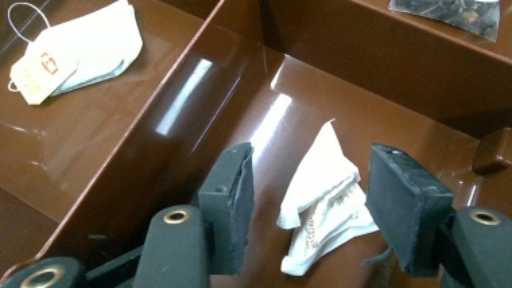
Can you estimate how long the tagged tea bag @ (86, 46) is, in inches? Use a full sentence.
Judging from the image, the tagged tea bag @ (86, 46) is about 2.6 in long.
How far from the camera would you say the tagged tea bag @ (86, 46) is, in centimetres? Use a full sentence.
Seen from the camera, the tagged tea bag @ (86, 46) lies at a depth of 14.6 cm.
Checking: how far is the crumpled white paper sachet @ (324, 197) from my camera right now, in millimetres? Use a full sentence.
Seen from the camera, the crumpled white paper sachet @ (324, 197) lies at a depth of 106 mm.
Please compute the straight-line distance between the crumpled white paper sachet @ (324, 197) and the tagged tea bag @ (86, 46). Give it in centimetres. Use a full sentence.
The real-world distance between the crumpled white paper sachet @ (324, 197) and the tagged tea bag @ (86, 46) is approximately 14.0 cm.
